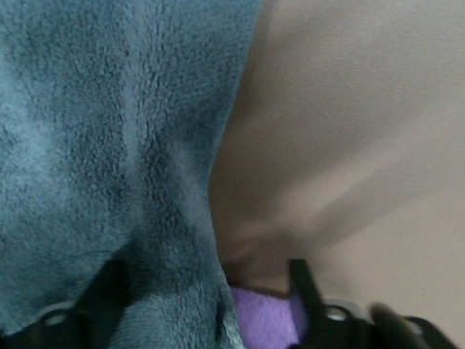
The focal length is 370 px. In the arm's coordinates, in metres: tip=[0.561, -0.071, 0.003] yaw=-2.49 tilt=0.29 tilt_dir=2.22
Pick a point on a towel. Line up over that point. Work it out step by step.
Towel: at (108, 13)
Where the gripper would land: (205, 271)
Offset right in the image ~ -0.027 m
Offset up in the image ~ 0.108 m
Image right, in the arm's axes = (cos(yaw), sin(yaw)) = (cos(-2.49), sin(-2.49)) = (-0.795, -0.606)
Image up, in the arm's axes = (-sin(yaw), cos(yaw)) = (0.606, -0.795)
Move = offset right * image right + offset up * image up = -0.027 * (-0.795, -0.606) + 0.108 * (0.606, -0.795) = (0.087, -0.069) m
New position = tip + move = (0.561, -0.071) + (0.087, -0.069) = (0.648, -0.140) m
Distance to move = sqrt(0.087**2 + (-0.069)**2) = 0.111 m
Lined up already (within 0.02 m)? 0.111 >= 0.02, so no
